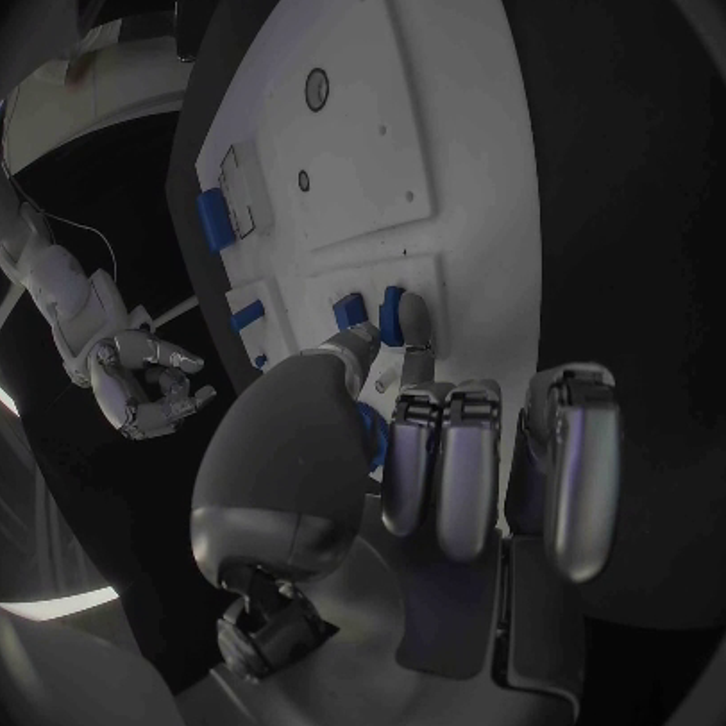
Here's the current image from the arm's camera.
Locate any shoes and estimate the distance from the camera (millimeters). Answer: I can't tell, because I don't see any shoes.
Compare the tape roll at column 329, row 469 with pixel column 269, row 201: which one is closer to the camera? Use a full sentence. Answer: I don't see a tape roll.
i need the depth for the small blue peg at column 394, row 313
Roughly is fine. Use a full sentence. Answer: The estimated depth of the small blue peg at column 394, row 313 from the camera is 130 mm.
